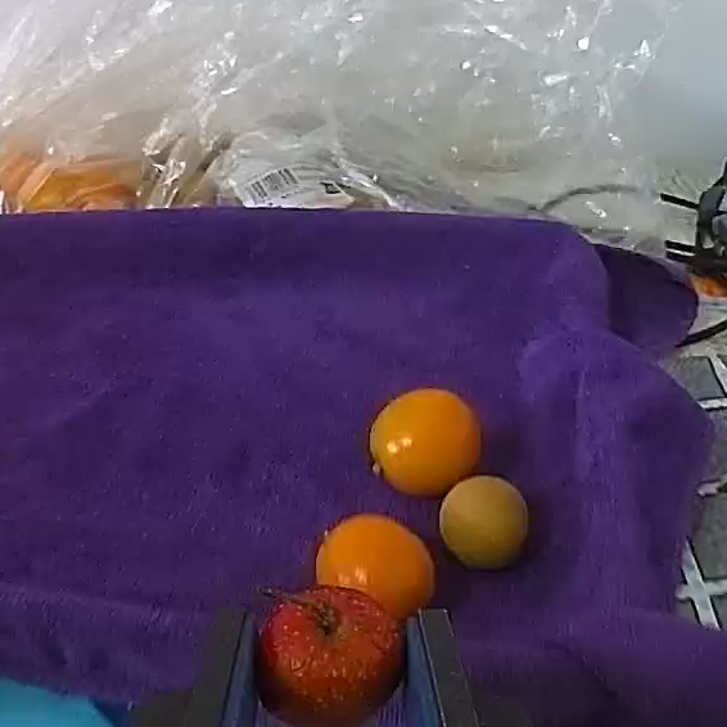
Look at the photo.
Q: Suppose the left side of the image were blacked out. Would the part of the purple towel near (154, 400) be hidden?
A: yes
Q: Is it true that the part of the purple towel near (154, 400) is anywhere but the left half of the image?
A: no
